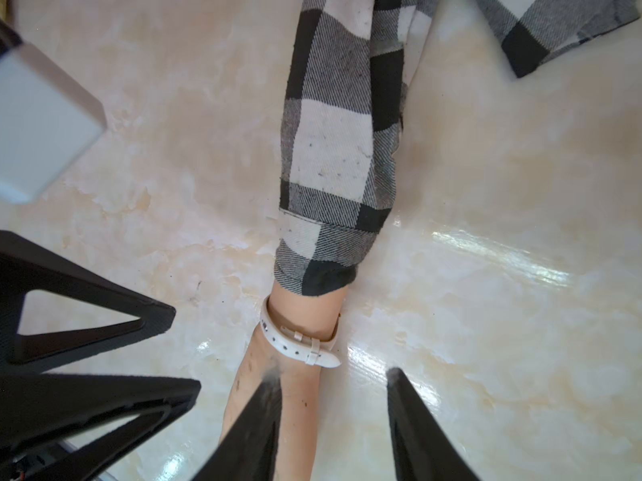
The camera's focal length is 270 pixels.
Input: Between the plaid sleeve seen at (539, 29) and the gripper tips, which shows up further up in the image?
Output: the plaid sleeve seen at (539, 29)
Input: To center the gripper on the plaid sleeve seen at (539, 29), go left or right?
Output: right
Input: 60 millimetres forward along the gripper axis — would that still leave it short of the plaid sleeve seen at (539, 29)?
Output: yes
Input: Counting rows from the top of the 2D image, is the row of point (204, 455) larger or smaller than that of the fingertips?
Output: larger
